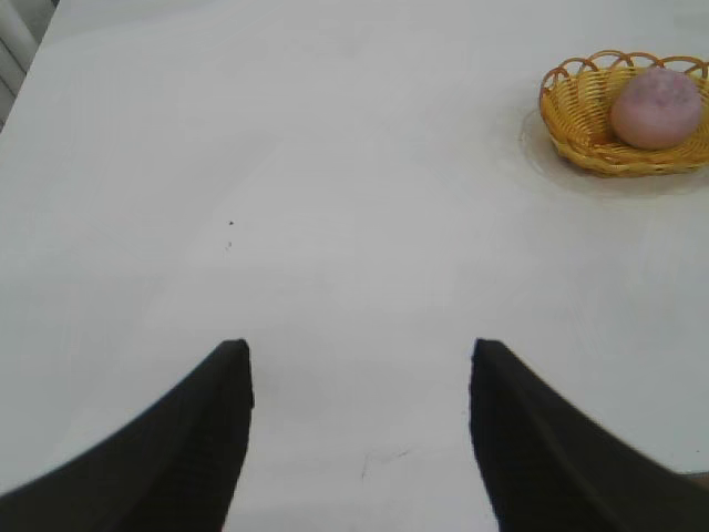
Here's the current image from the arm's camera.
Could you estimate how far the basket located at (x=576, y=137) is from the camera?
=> About 423 mm
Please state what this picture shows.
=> The picture shows a white surface with a yellow woven basket holding a pinkish, rounded object at the upper right, and two dark gripper fingers at the bottom.
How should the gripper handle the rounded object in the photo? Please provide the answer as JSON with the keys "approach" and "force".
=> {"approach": "from above, with the fingers on opposite sides of the object", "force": "gentle"}
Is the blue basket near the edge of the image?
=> Yes, but it is yellow, not blue.
